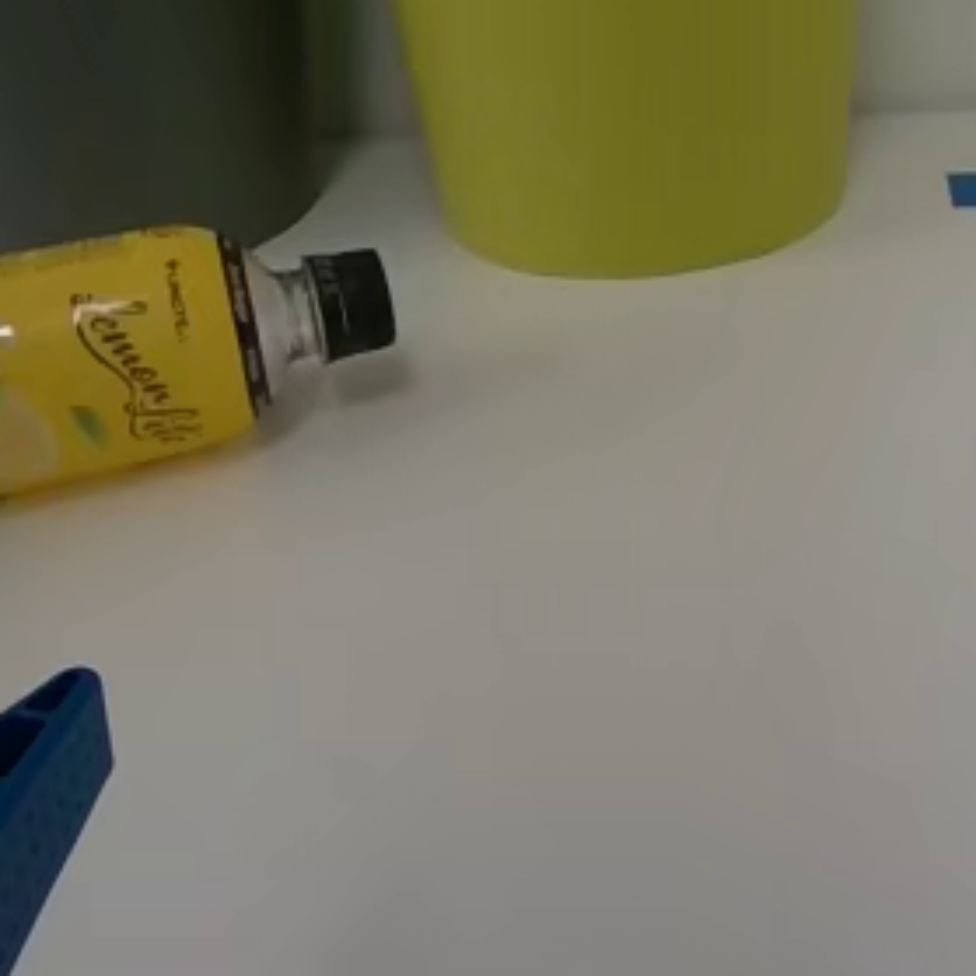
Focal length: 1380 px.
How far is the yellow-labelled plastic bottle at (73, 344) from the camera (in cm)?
37.0
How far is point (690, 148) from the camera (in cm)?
46.9
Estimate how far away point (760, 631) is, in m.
0.306
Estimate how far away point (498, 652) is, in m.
0.306
